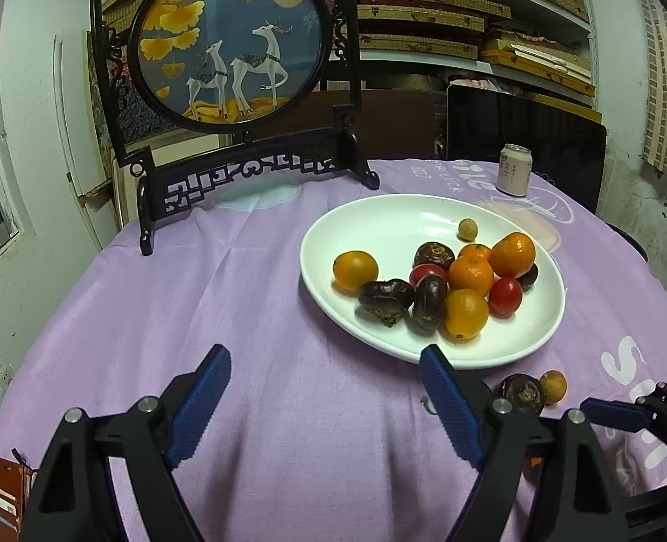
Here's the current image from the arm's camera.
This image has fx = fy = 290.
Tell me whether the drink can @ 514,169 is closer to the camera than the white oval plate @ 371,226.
no
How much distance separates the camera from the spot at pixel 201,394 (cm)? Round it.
8 cm
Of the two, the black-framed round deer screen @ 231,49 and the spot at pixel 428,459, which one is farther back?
the black-framed round deer screen @ 231,49
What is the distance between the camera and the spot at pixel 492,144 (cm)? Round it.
96 cm
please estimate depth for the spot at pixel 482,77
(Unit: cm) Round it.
92 cm
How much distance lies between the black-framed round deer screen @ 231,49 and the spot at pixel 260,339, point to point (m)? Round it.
0.39 m
